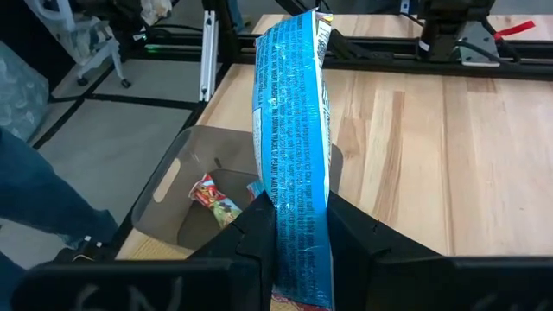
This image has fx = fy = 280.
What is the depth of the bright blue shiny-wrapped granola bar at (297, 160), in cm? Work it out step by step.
True size ≈ 2.4 cm
Edge pixels: (256, 161), (330, 160)
Size in pixels = √((330 - 256)² + (161 - 160)²) = 74 px
Distance = focal length · true size / size in pixels = 280 · 2.4 / 74 = 9.1 cm
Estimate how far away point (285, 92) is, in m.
0.095
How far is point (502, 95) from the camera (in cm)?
40.4
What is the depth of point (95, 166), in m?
1.584
